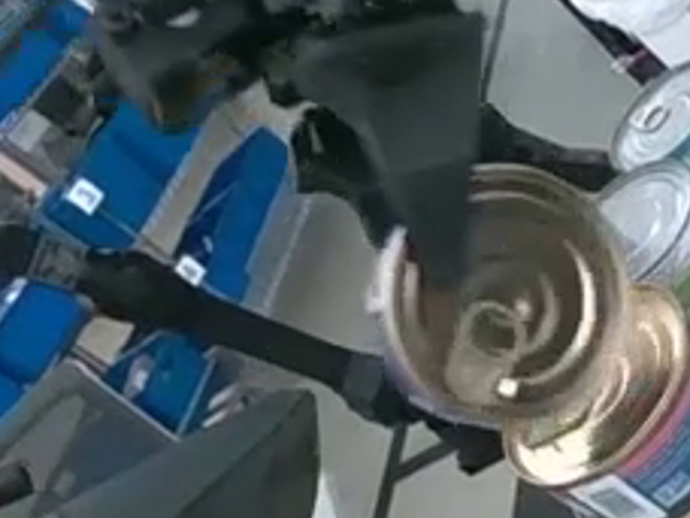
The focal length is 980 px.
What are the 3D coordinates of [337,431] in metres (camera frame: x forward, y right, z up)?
(3.453, -0.013, -0.596)

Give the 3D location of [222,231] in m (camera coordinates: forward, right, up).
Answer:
(4.359, -0.498, 0.116)

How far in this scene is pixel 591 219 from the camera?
1.032 ft

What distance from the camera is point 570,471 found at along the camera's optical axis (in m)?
0.324

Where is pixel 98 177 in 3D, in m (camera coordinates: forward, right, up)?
(4.017, -0.920, 0.315)

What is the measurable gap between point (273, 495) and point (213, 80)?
260 mm

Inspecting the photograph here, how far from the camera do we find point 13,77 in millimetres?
4010

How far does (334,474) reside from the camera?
3273mm

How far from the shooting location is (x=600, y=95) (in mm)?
3233

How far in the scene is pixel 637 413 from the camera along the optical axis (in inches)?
12.38

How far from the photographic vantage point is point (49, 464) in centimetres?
139.3

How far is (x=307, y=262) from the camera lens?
4450 millimetres

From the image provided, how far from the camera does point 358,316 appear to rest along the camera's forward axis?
12.123 ft

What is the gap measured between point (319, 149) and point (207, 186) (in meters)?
4.079

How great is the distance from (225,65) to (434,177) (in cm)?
8.3

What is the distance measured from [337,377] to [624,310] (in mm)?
620
